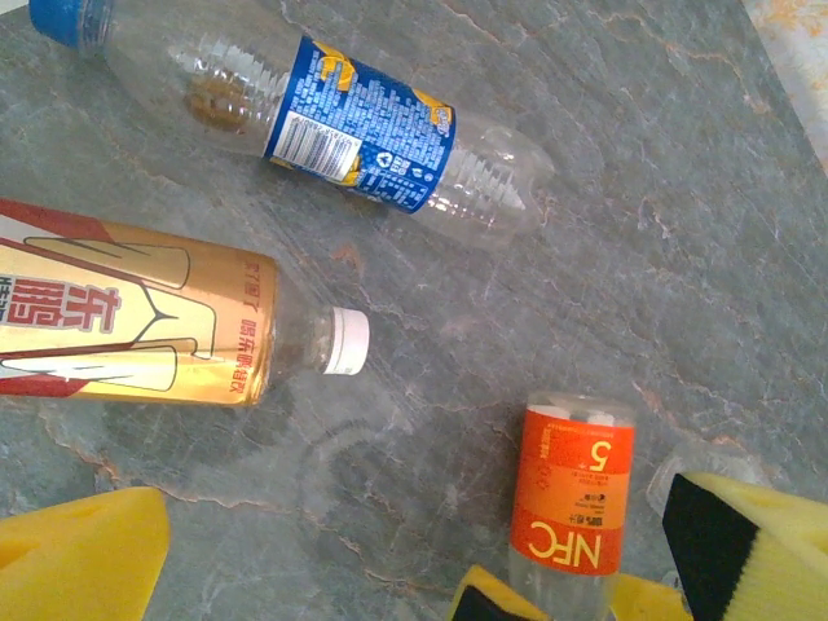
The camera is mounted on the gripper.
Q: If the robot clears objects from right to left in the image, which does it pick first, the white cap at (352, 330) or the blue-labelled bottle at (225, 71)?
[a] the white cap
[b] the blue-labelled bottle
A: a
Q: Of the two ends of the x-interval covering the blue-labelled bottle at (225, 71) and the white cap at (352, 330), which, left or right, is set by the blue-labelled bottle at (225, 71)?
[a] right
[b] left
A: b
